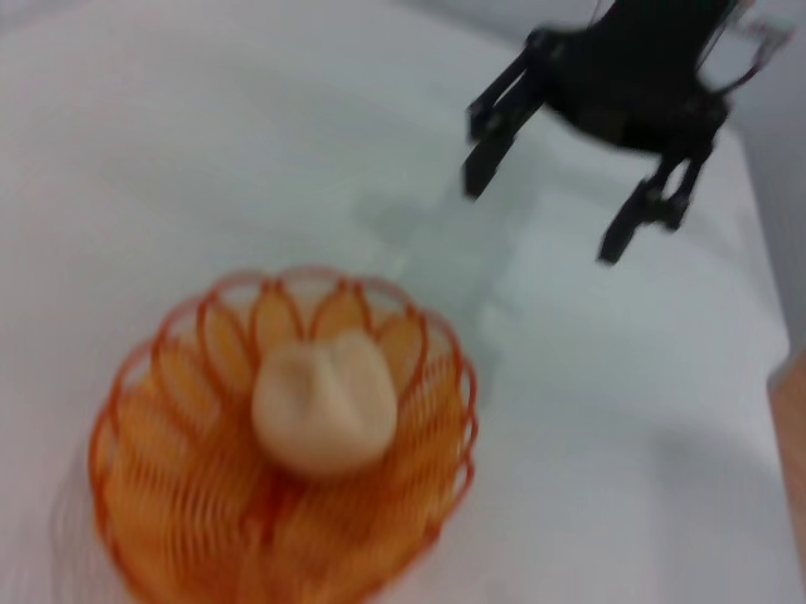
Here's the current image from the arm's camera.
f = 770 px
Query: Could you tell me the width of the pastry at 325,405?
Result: 5.6 cm
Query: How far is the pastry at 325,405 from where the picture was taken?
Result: 28.0 cm
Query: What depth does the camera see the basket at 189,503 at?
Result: 27.7 cm
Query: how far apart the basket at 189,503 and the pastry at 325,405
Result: 6.0 cm
